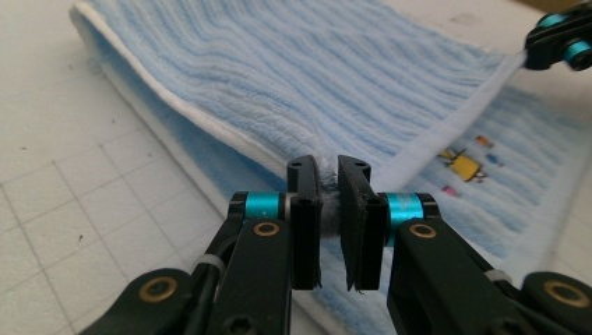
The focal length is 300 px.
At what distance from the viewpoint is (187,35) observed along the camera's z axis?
0.720ft

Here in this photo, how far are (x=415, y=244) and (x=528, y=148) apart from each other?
200 mm

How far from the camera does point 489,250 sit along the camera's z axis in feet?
0.488

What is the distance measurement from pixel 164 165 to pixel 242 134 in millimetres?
41

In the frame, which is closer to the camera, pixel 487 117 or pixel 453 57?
pixel 487 117

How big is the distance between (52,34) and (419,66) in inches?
10.54

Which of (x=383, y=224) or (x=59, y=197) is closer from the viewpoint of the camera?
(x=383, y=224)

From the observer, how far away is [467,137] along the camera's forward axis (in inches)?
8.03

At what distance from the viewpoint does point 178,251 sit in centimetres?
12.3

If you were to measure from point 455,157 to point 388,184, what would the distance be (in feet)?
0.218

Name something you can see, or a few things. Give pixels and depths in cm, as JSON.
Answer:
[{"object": "towel", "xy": [314, 77], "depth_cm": 21.1}]

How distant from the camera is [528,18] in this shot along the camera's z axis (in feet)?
1.289

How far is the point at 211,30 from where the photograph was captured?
0.229m

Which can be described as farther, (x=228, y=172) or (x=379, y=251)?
(x=228, y=172)

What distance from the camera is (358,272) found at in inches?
3.19

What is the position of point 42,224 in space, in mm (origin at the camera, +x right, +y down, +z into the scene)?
(-102, 23, 120)

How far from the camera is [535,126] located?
0.755 feet

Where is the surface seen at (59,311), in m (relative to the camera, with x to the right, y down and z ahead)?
(-0.081, 0.049, 0.103)
